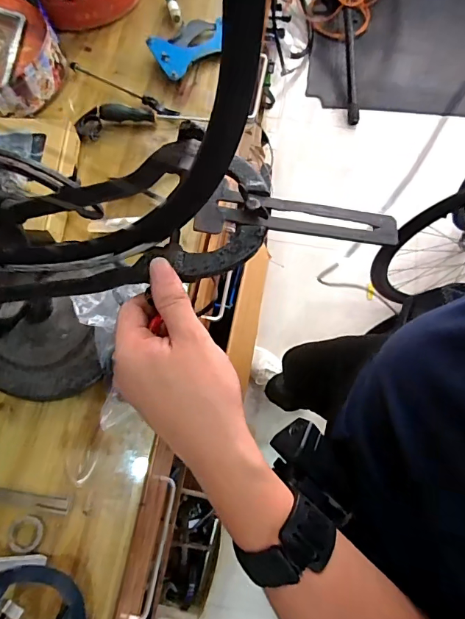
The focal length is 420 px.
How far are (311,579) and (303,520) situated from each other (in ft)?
0.108

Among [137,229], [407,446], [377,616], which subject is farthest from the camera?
[137,229]

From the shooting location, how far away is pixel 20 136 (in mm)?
700

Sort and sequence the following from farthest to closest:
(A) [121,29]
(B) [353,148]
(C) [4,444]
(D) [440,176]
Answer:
(D) [440,176] → (B) [353,148] → (A) [121,29] → (C) [4,444]

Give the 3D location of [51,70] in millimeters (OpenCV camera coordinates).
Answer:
(-343, -453, 788)

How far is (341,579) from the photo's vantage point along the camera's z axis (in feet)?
0.831

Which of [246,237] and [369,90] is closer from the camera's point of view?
[246,237]

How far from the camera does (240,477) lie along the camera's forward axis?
24.6 cm

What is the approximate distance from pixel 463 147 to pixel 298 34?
3.195 ft

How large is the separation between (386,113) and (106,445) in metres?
1.873

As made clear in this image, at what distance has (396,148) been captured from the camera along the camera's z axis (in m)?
1.830

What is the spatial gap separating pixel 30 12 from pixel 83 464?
84.8 cm

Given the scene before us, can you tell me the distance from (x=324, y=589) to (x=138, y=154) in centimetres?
73.8

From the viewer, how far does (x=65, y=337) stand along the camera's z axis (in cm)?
60.2

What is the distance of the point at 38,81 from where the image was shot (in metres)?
0.763

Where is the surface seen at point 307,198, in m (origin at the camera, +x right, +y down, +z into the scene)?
(0.332, -0.492, 1.845)

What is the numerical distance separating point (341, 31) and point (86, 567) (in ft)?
7.831

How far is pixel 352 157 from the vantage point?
184.0cm

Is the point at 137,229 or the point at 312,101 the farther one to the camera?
the point at 312,101

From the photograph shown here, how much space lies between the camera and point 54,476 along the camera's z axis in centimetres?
58.9

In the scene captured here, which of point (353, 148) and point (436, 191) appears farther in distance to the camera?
point (436, 191)

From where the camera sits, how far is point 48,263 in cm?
41.1

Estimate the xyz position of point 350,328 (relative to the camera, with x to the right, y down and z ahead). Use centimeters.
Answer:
(40.6, 6.7, 143.0)
